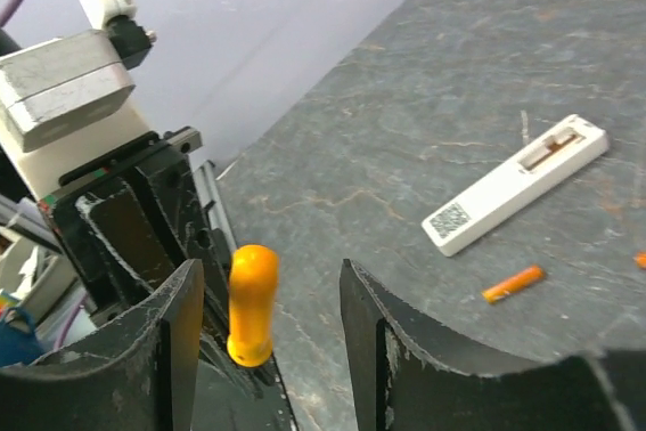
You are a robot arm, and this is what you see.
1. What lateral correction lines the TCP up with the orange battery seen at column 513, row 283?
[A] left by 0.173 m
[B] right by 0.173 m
[B]
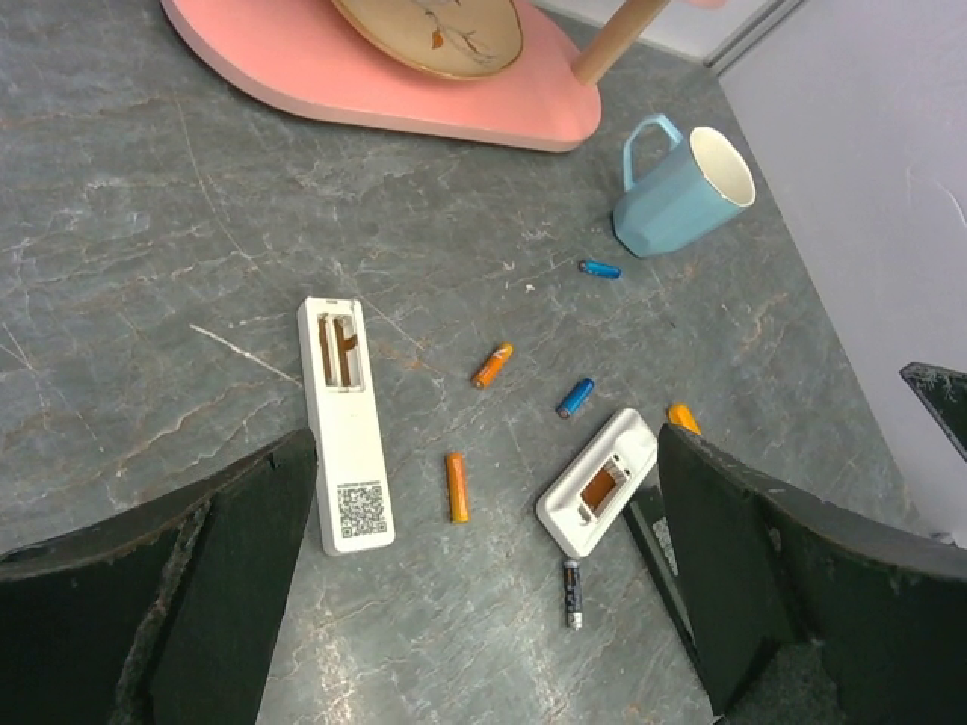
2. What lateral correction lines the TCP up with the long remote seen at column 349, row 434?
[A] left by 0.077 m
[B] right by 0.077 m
[A]
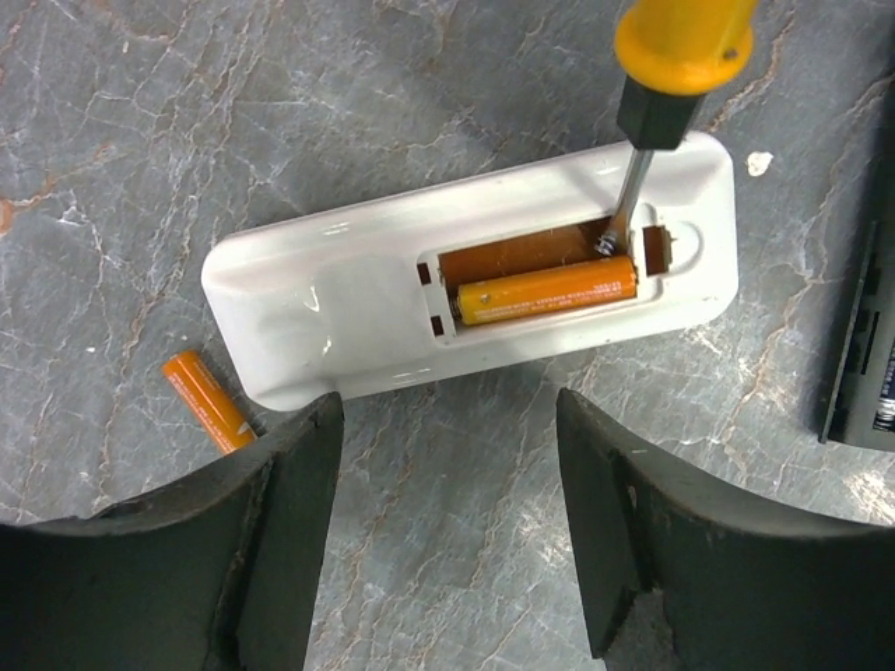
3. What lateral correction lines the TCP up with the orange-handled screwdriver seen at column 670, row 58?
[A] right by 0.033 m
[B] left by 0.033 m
[A]
